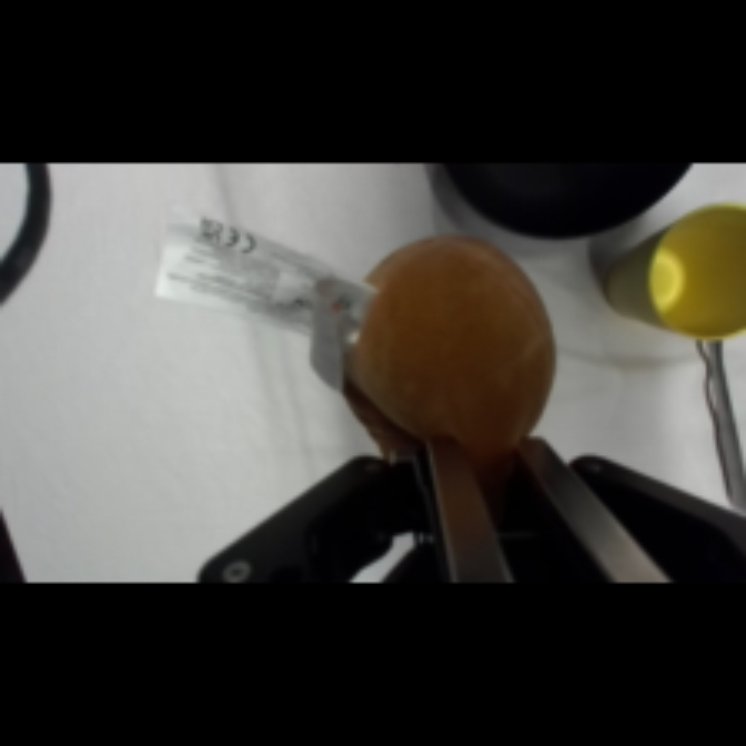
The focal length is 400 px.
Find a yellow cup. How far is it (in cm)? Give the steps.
Pixel: (691, 278)
Opposite edges: (676, 224), (676, 331)
Size in pixels = 331 - 224 = 107 px
Physical size ≈ 7.6 cm
Depth = focal length * physical size / size in pixels = 400 * 7.6 / 107 = 28.4 cm
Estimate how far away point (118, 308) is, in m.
0.36
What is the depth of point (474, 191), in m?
0.29
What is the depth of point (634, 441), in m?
0.34
